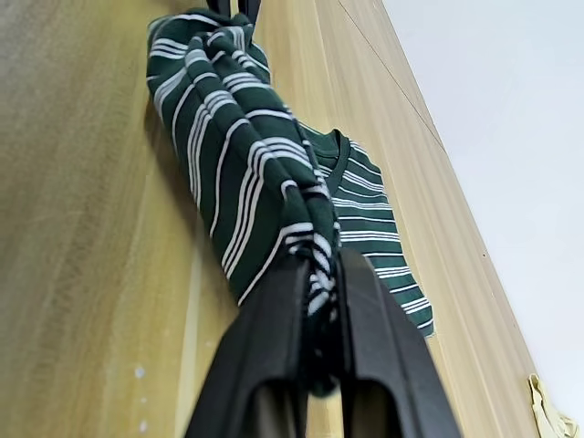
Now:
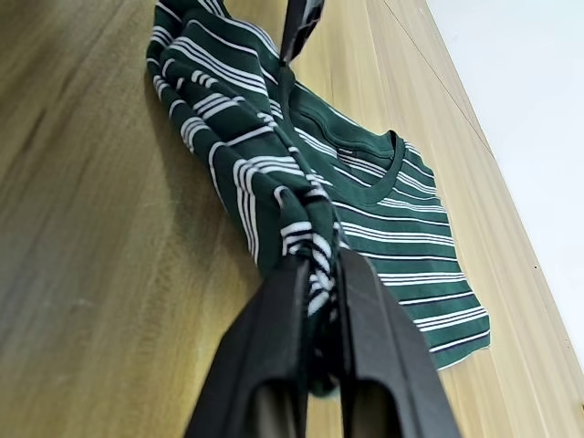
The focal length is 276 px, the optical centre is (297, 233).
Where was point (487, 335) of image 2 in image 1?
[430, 324]
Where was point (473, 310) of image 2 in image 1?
[416, 302]
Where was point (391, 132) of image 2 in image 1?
[335, 131]
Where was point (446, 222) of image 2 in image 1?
[392, 218]
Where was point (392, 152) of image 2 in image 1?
[337, 152]
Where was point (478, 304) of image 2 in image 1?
[422, 295]
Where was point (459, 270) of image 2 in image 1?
[404, 264]
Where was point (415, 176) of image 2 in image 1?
[362, 174]
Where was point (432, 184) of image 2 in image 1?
[380, 182]
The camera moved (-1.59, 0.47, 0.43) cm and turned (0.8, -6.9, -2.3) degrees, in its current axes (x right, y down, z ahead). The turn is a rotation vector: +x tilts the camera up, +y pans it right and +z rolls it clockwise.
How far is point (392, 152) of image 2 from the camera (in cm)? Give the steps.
Same point in image 1: (337, 152)
Lens distortion: small
With the camera's turn undone = (337, 152) rotated by (-0.8, 6.9, 2.3) degrees = (375, 157)
Shift in x = 375 - 392 = -17 px
Pixels from centre = 375 - 297 = 78 px
Depth = (focal length * move right - pixels from centre * move ahead) / shift = (276 * (-1.59) - 78 * 0.43) / (-17) = (-438.84 - 33.54) / (-17) = -472.38 / (-17) = 27.8 cm
